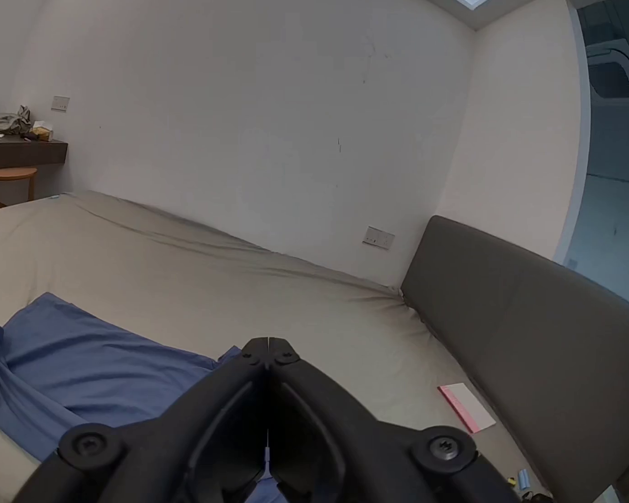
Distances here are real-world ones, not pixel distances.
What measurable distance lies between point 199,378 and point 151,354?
0.382ft

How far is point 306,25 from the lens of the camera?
1028 mm

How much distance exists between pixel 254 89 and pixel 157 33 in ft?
2.325

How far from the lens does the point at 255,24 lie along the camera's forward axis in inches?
38.77

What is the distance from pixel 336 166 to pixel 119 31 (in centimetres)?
158.1

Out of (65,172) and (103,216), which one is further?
(65,172)

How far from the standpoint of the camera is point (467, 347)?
89.1cm

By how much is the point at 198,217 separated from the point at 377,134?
107.1cm

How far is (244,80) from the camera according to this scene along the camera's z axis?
1.087m

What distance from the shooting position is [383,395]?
0.628 metres

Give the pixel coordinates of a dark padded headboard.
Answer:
[542, 344]

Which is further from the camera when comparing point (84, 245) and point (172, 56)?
point (172, 56)

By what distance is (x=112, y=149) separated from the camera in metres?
1.073

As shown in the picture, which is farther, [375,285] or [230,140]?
[375,285]

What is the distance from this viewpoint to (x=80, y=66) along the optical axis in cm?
83.5

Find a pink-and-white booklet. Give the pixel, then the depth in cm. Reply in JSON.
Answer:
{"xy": [464, 407], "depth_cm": 64.3}

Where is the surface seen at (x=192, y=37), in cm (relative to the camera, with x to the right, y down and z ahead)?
(-61.1, -115.9, 95.1)

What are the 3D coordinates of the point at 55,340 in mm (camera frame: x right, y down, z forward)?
(-505, 198, 316)

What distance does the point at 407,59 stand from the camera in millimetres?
1158
